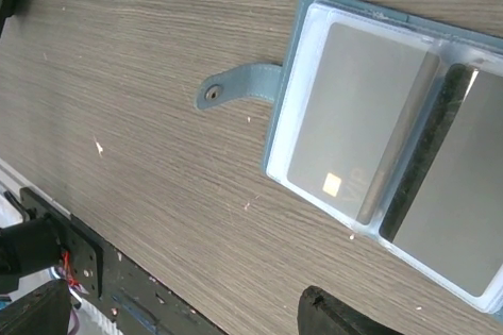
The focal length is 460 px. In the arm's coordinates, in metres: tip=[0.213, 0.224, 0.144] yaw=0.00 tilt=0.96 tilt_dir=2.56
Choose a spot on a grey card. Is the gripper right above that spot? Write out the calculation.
Grey card: pixel (347, 121)
Spot straight below the gripper: (379, 207)
Gap right in the image ≈ -0.021 m
Gap up in the image ≈ 0.038 m
Image right, in the arm's axes = (cos(yaw), sin(yaw)) = (cos(0.00), sin(0.00)) = (1.000, 0.000)
Image up, in the arm's axes = (-sin(yaw), cos(yaw)) = (0.000, 1.000)
Move = gap right × image right + gap up × image up = -0.021 × (1.000, 0.000) + 0.038 × (0.000, 1.000) = (-0.021, 0.038) m
Goal = tip + move = (0.213, 0.224) + (-0.021, 0.038) = (0.192, 0.262) m
Length of the move = √((-0.021)² + 0.038²) = 0.043 m
Lined up (within 0.02 m)? 0.043 ≥ 0.02, so no
